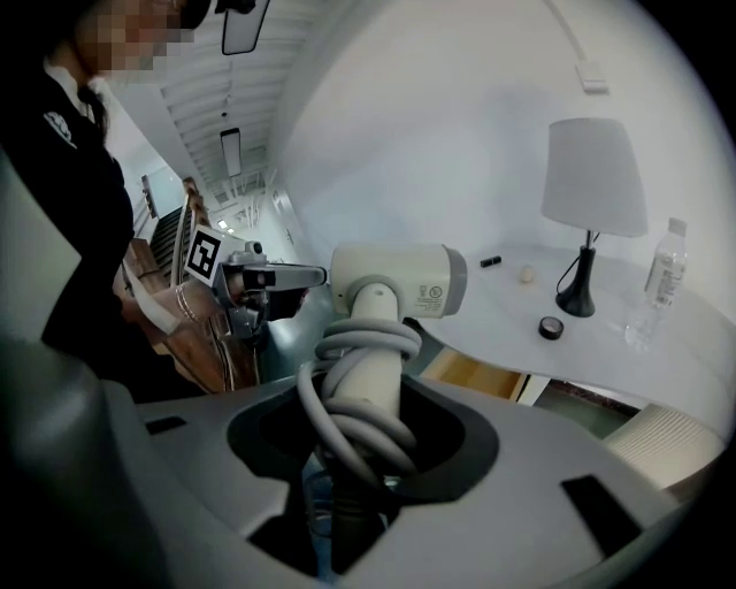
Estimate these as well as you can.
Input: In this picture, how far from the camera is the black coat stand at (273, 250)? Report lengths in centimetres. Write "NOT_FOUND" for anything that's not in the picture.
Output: NOT_FOUND
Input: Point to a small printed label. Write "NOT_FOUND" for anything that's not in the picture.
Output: (435, 295)
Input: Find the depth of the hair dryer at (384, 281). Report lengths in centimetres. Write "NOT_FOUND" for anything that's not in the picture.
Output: 14.1 centimetres
